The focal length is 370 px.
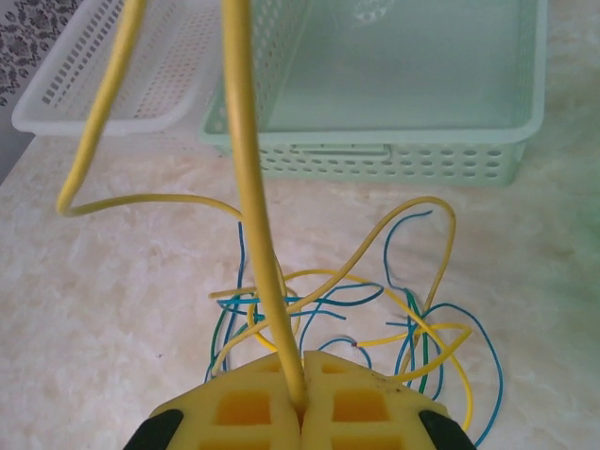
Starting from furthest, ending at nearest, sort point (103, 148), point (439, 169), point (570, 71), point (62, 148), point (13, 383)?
point (62, 148)
point (103, 148)
point (13, 383)
point (570, 71)
point (439, 169)

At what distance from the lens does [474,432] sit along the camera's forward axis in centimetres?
22.8

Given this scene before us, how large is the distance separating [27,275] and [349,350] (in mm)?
410

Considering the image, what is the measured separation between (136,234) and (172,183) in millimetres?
69

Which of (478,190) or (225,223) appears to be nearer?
(478,190)

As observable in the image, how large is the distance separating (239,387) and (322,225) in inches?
10.35

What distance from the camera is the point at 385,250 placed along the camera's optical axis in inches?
11.78

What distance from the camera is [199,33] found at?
1.742 feet

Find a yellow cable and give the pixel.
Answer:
(246, 188)

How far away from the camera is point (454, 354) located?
25.0 centimetres

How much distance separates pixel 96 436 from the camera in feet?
1.056

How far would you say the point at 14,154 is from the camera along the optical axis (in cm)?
62.3

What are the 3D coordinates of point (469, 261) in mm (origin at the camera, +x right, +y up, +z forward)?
(125, -27, 272)

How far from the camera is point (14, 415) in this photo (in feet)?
1.199

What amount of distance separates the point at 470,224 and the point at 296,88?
0.241 m

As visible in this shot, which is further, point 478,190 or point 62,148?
point 62,148

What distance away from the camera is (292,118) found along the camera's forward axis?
1.300 ft

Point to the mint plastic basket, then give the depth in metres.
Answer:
(423, 160), 0.270 metres

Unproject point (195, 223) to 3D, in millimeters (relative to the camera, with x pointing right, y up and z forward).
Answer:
(-109, 1, 386)
